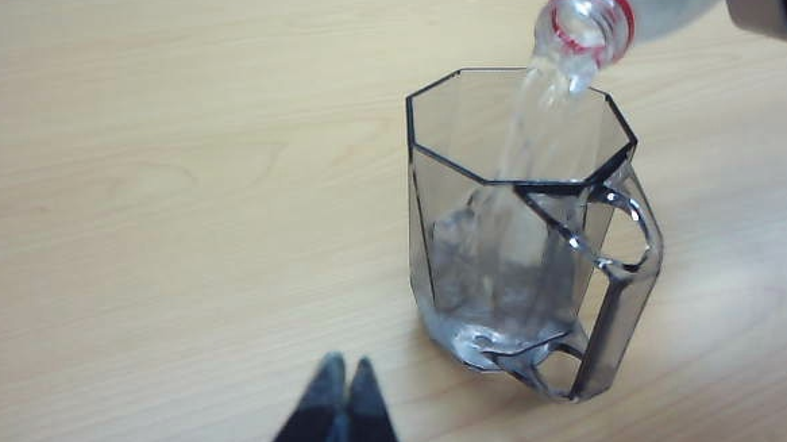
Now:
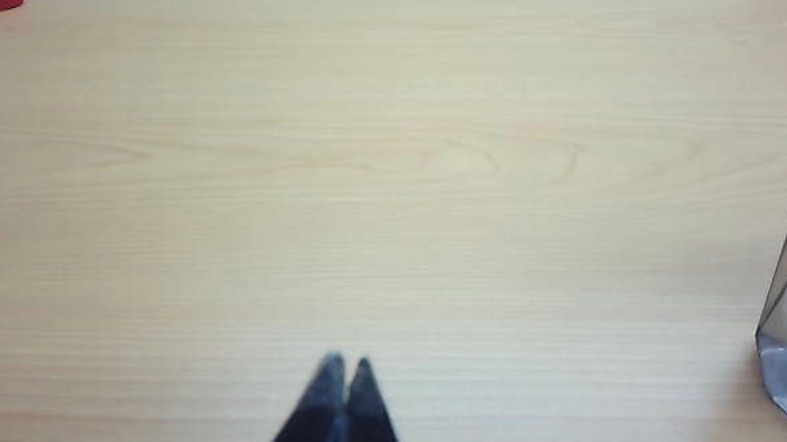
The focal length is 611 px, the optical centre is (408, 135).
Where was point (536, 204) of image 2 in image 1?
[233, 210]
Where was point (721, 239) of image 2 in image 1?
[402, 204]
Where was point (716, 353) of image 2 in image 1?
[390, 310]
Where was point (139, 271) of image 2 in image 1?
out of view
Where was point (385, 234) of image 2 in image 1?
[63, 279]
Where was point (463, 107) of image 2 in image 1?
[162, 125]
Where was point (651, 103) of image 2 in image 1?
[350, 90]
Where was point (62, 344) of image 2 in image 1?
out of view
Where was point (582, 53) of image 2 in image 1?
[289, 51]
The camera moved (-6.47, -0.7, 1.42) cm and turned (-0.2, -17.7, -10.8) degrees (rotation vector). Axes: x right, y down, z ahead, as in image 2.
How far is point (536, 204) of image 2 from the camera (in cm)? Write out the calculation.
Same point in image 1: (233, 210)
Lens distortion: small
Corrected for the turn = (233, 210) rotated by (0.2, 17.7, 10.8) degrees = (415, 189)
Shift in x = 415 − 536 = -121 px
Pixels from centre = 415 − 408 = 7 px
Depth = (focal length × move right − pixels from centre × move ahead) ÷ shift = (611 × (-6.47) − 7 × 1.42) ÷ (-121) = (-3953.17 − 9.94) ÷ (-121) = -3963.11 ÷ (-121) = 32.8 cm
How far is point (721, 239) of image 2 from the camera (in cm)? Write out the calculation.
Same point in image 1: (402, 204)
Lens distortion: small
Corrected for the turn = (402, 204) rotated by (0.2, 17.7, 10.8) degrees = (582, 221)
Shift in x = 582 − 721 = -139 px
Pixels from centre = 582 − 408 = 174 px
Depth = (focal length × move right − pixels from centre × move ahead) ÷ shift = (611 × (-6.47) − 174 × 1.42) ÷ (-139) = (-3953.17 − 247.08) ÷ (-139) = -4200.25 ÷ (-139) = 30.2 cm
